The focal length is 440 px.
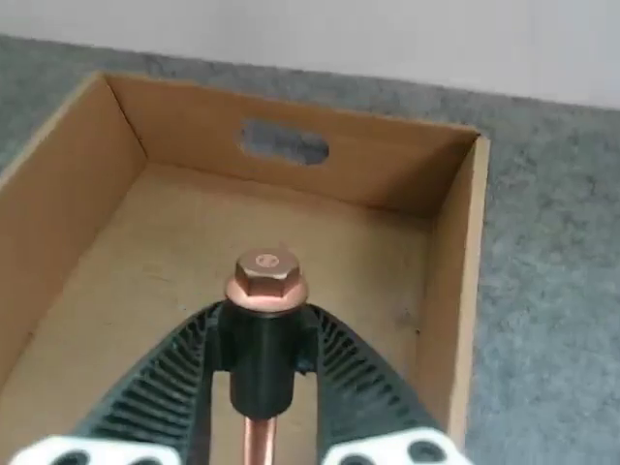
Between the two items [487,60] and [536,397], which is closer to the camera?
[536,397]

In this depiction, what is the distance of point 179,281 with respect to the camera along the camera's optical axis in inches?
8.95

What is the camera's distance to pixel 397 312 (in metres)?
0.209

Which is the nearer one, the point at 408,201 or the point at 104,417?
the point at 104,417

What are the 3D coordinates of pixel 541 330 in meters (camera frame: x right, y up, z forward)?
(0.109, -0.048, 0.202)

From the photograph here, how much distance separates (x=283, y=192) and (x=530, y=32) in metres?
0.163

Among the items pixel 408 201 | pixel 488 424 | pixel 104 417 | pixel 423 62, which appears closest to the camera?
pixel 104 417

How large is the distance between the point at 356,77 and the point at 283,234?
0.433ft

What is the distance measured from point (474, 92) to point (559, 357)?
167mm

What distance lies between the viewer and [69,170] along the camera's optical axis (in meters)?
0.210

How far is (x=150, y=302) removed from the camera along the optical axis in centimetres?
22.2

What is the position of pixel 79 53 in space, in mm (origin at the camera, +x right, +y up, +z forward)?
(-165, 127, 328)

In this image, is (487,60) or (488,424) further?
(487,60)

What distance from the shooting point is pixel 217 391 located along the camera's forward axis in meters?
0.197

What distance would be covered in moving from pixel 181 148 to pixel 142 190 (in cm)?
3.5

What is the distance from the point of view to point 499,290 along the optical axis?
0.213 m

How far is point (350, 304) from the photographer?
0.699 ft

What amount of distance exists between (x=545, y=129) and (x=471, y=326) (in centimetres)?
17.9

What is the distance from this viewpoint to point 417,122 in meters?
0.184

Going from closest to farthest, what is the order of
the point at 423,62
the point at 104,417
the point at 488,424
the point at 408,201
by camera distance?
the point at 104,417 → the point at 488,424 → the point at 408,201 → the point at 423,62

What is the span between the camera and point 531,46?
0.252 m

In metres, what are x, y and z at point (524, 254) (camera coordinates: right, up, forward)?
(0.112, -0.015, 0.222)

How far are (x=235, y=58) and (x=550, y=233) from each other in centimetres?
22.9
